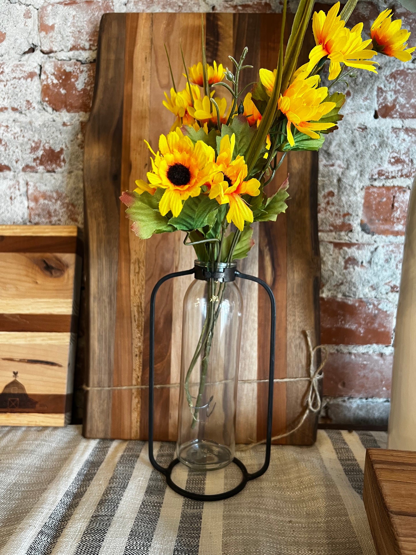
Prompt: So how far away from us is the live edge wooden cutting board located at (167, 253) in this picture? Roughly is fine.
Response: ~0.70 m.

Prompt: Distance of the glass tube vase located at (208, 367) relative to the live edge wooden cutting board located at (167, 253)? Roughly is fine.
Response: ~0.16 m.

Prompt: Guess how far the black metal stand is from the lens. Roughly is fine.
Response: ~0.62 m.

